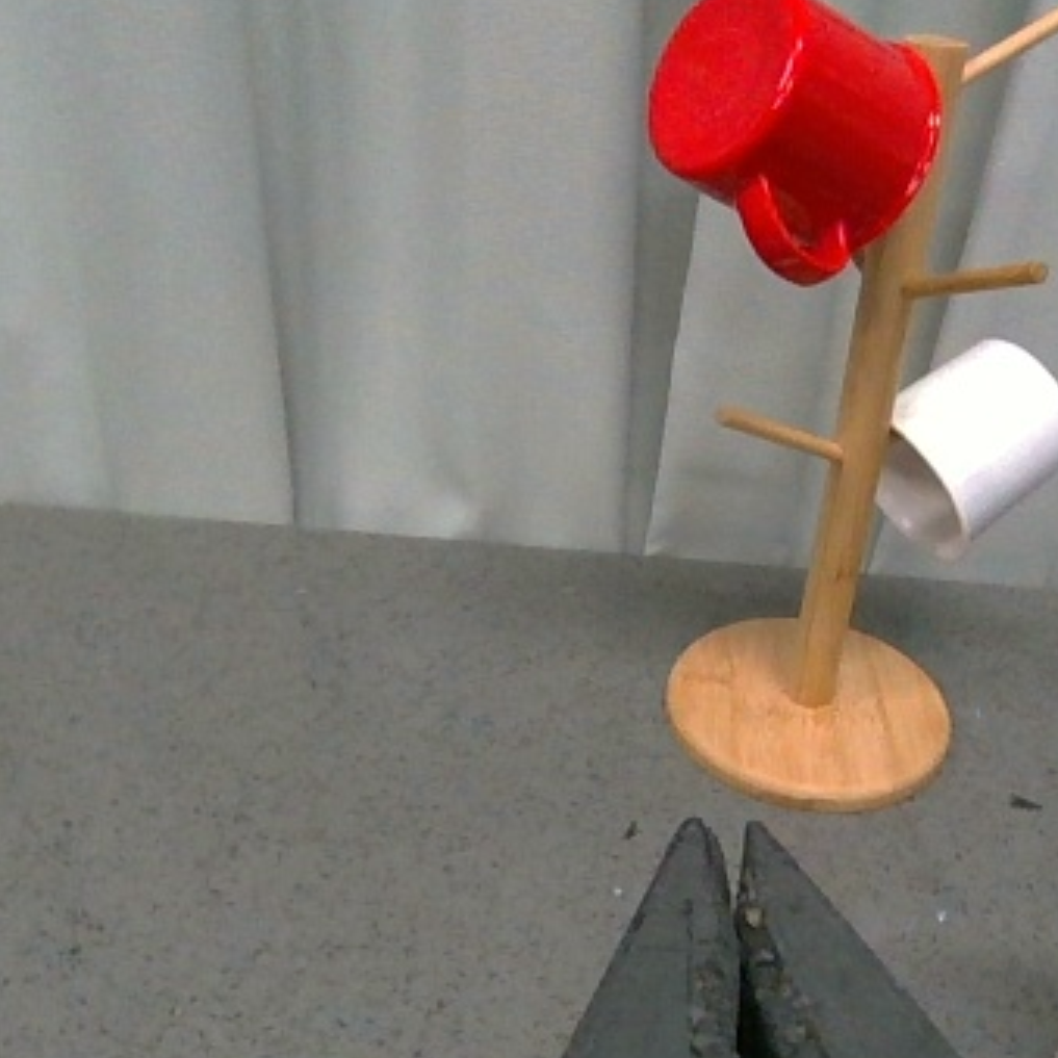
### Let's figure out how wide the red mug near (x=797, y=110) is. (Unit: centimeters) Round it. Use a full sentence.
From the image, the width of the red mug near (x=797, y=110) is estimated at 7 centimeters.

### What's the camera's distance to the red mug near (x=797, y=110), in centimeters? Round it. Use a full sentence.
Measured from the camera, the red mug near (x=797, y=110) is 37 centimeters away.

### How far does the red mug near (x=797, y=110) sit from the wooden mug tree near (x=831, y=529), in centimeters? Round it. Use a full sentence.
In the real scene, the wooden mug tree near (x=831, y=529) and the red mug near (x=797, y=110) are separated by 19 centimeters, point to point.

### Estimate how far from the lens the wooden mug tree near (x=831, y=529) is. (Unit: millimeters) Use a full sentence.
Measured from the camera, the wooden mug tree near (x=831, y=529) is 516 millimeters away.

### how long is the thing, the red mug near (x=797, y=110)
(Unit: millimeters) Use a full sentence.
The length of the red mug near (x=797, y=110) is about 94 millimeters.

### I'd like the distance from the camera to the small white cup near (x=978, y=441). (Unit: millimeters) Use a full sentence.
The small white cup near (x=978, y=441) appears at a camera distance of 490 millimeters.

